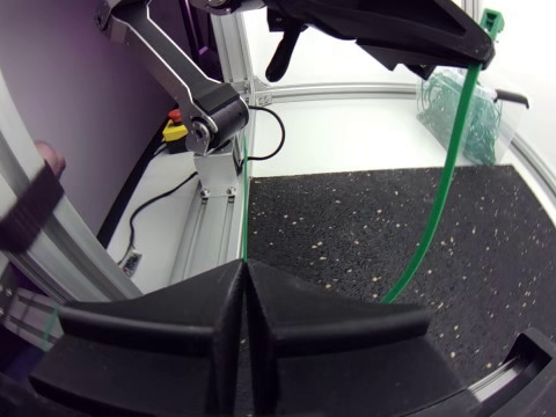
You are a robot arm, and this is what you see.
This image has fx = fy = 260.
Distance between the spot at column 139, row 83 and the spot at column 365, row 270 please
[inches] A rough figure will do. Looks like 88 inches.
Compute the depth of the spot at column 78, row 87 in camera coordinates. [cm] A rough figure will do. Somewhere near 107 centimetres.
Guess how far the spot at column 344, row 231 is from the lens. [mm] 346 millimetres or so.
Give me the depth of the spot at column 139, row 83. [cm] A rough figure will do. Looks like 180 centimetres.
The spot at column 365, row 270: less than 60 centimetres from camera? yep
